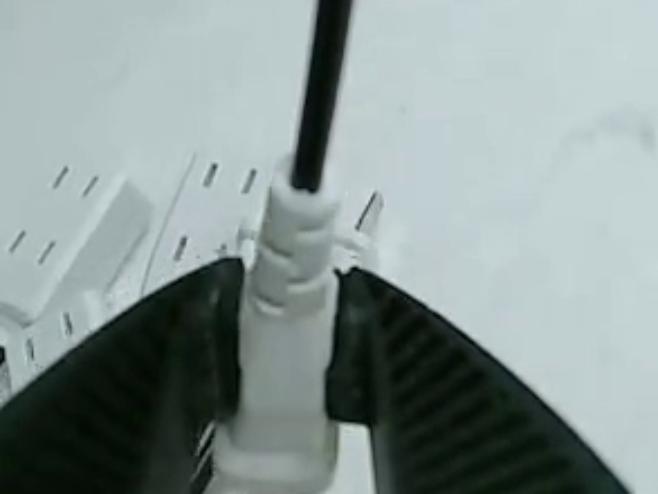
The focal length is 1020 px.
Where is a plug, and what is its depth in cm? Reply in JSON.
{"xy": [79, 230], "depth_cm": 28.4}
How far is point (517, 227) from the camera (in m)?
0.257
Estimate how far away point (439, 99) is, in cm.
29.2
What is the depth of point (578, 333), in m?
0.234
